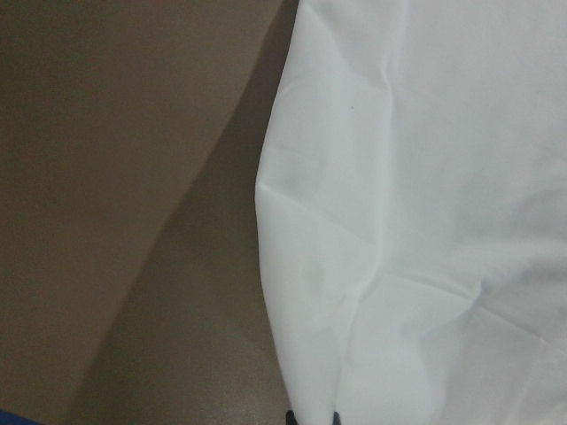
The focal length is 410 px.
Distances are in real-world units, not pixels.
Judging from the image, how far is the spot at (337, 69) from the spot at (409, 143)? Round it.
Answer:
7 centimeters.
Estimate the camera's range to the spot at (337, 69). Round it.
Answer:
25 centimeters.
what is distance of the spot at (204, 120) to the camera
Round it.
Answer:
24 centimeters.
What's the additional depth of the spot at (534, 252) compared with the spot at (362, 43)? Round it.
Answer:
4 centimeters.
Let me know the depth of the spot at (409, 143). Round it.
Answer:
26 centimeters.
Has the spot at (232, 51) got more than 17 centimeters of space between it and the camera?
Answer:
Yes.
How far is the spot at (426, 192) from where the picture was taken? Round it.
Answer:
27 centimeters.
